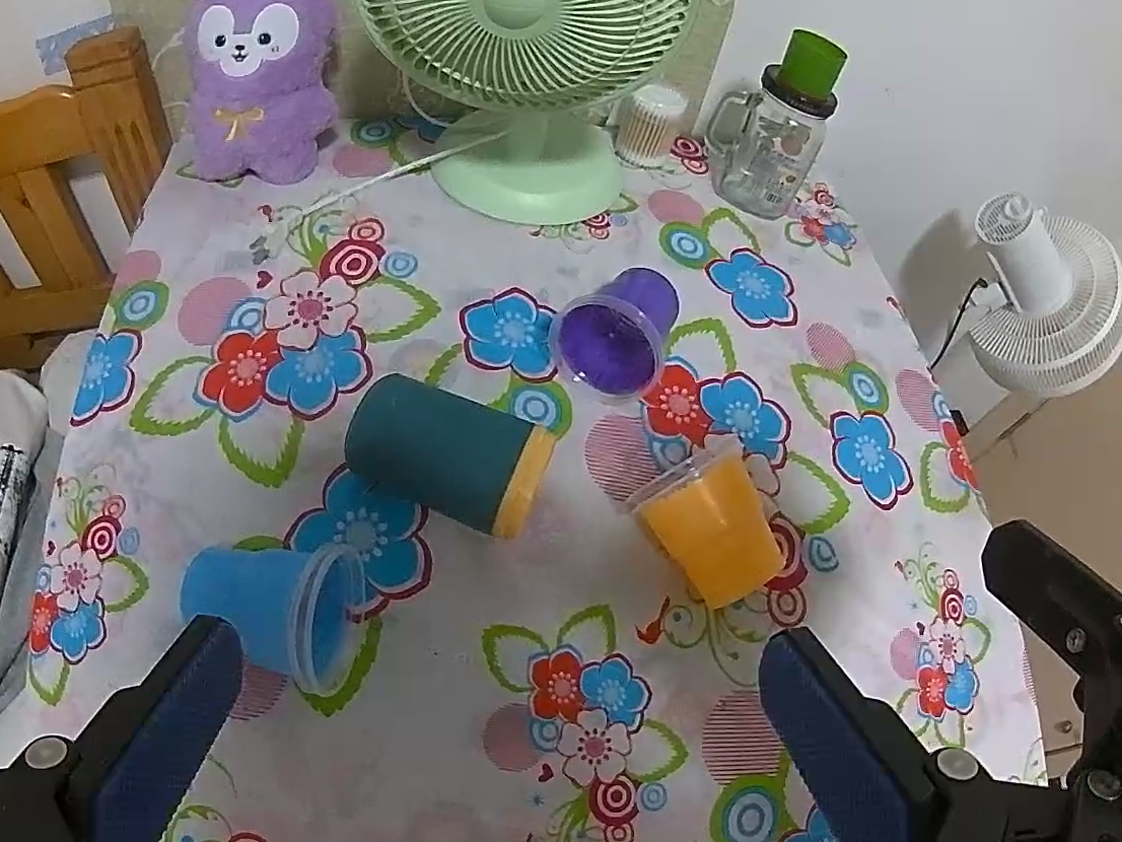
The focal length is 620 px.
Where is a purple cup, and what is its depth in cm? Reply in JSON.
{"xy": [629, 304], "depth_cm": 36.2}
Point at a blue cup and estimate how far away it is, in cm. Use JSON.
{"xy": [290, 603], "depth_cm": 26.3}
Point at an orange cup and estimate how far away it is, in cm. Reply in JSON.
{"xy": [702, 511], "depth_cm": 32.1}
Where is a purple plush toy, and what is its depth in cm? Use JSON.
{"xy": [257, 34], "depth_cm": 39.7}
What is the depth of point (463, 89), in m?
0.376
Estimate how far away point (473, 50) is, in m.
0.329
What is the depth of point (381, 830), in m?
0.277
